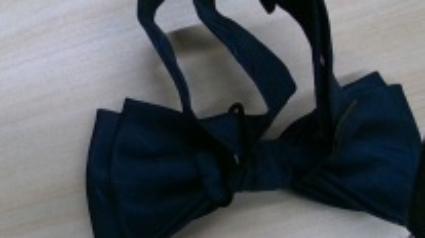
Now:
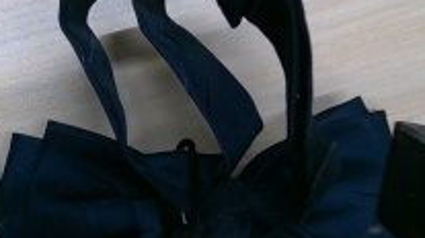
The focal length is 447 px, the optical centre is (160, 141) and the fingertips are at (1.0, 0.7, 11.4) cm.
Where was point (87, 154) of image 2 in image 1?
[156, 123]
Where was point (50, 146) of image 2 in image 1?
[127, 118]
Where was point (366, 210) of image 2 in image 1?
[390, 164]
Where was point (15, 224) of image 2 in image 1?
[102, 176]
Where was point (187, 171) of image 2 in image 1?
[237, 128]
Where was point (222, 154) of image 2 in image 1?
[266, 115]
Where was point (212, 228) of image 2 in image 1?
[259, 173]
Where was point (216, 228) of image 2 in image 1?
[263, 173]
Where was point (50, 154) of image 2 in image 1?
[126, 124]
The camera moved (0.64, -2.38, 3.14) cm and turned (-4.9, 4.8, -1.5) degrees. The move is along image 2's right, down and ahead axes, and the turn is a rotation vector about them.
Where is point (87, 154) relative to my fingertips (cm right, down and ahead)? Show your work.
In image 1: (156, 123)
Lens distortion: small
With the camera's turn undone = (156, 123) rotated by (4.9, -4.8, 1.5) degrees = (119, 84)
Shift in y = 84 − 154 = -70 px
Pixels from centre = 84 − 141 = -57 px
Depth = (focal length × move down − pixels from centre × move ahead) / shift = (447 × (-2.38) − (-57) × 3.14) / (-70) = (-1063.86 − (-178.98)) / (-70) = -884.88 / (-70) = 12.6 cm
Right of the camera = (x − centre x) × depth / focal length = (87 − 160) × 12.6 / 447 = -2.1 cm
Down from the camera = (y − centre y) × depth / focal length = (154 − 141) × 12.6 / 447 = 0.4 cm
Offset = (right, down, depth) − fingertips = (-2.1, 0.4, 12.6) − (1.0, 0.7, 11.4) = (-3.1, -0.3, 1.2) cm
Is that point where the fingertips would close? maybe
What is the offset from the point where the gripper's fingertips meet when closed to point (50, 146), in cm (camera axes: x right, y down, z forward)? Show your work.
In image 1: (127, 118)
Lens distortion: small
With the camera's turn undone = (127, 118) rotated by (4.9, -4.8, 1.5) degrees = (90, 78)
Shift in y = 78 − 146 = -68 px
Pixels from centre = 78 − 141 = -63 px
Depth = (focal length × move down − pixels from centre × move ahead) / shift = (447 × (-2.38) − (-63) × 3.14) / (-68) = (-1063.86 − (-197.82)) / (-68) = -866.04 / (-68) = 12.7 cm
Right of the camera = (x − centre x) × depth / focal length = (50 − 160) × 12.7 / 447 = -3.1 cm
Down from the camera = (y − centre y) × depth / focal length = (146 − 141) × 12.7 / 447 = 0.1 cm
Offset = (right, down, depth) − fingertips = (-3.1, 0.1, 12.7) − (1.0, 0.7, 11.4) = (-4.1, -0.6, 1.3) cm
Is that point where the fingertips would close? maybe
